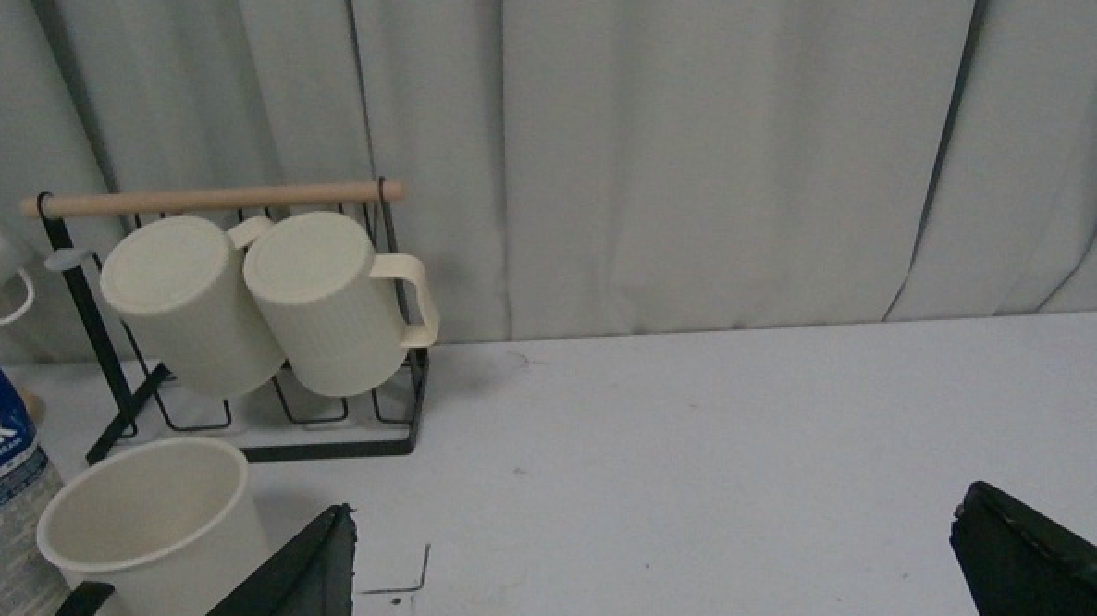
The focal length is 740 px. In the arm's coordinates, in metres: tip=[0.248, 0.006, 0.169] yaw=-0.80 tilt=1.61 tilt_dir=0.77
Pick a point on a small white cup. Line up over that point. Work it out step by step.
Small white cup: pixel (160, 524)
Spot straight below the gripper: below the picture
Error right in the picture ~ -0.235 m
Error up in the picture ~ 0.226 m
Picture right, in the arm's axes = (cos(yaw), sin(yaw)) = (cos(-0.80), sin(-0.80)) = (0.697, -0.717)
Picture up, in the arm's axes = (-sin(yaw), cos(yaw)) = (0.717, 0.697)
Move = error right * picture right + error up * picture up = -0.235 * (0.697, -0.717) + 0.226 * (0.717, 0.697) = (-0.002, 0.326) m
Goal = tip + move = (0.248, 0.006) + (-0.002, 0.326) = (0.246, 0.332) m
Distance to move = sqrt((-0.002)**2 + 0.326**2) = 0.326 m
Lined up already (within 0.02 m)? 0.326 >= 0.02, so no
